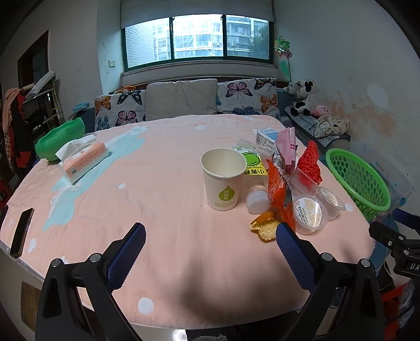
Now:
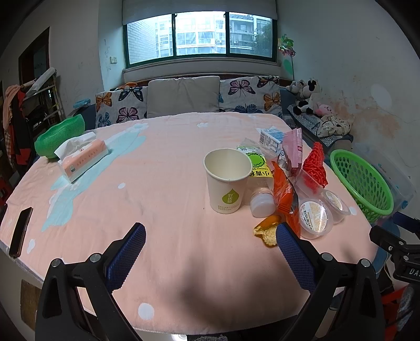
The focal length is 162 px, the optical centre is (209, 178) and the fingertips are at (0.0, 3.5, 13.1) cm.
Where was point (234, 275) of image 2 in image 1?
[231, 270]
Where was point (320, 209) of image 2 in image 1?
[314, 205]
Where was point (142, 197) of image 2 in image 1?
[141, 196]
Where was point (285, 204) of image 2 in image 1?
[278, 198]
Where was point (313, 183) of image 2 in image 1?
[308, 180]
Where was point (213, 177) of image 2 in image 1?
[209, 174]
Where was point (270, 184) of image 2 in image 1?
[265, 181]
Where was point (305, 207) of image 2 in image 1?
[300, 203]
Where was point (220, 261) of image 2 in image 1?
[217, 256]
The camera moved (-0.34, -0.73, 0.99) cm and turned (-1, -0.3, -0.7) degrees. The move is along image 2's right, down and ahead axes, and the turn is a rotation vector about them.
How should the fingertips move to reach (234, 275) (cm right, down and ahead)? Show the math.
Same point in image 1: (231, 270)
Lens distortion: too large to triangulate
Depth ≈ 17.4 cm
Right of the camera ≈ 3.1 cm
Down from the camera ≈ 12.1 cm
From the fingertips = (right, down, depth) - fingertips = (3.1, 12.1, 17.4) - (0.0, 3.5, 13.1) = (3.1, 8.6, 4.3) cm
Between the fingers? no
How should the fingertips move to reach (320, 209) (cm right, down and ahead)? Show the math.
Same point in image 1: (314, 205)
Lens distortion: too large to triangulate
Depth ≈ 21.1 cm
Right of the camera ≈ 17.7 cm
Down from the camera ≈ 4.9 cm
From the fingertips = (right, down, depth) - fingertips = (17.7, 4.9, 21.1) - (0.0, 3.5, 13.1) = (17.7, 1.4, 8.0) cm
Between the fingers? no
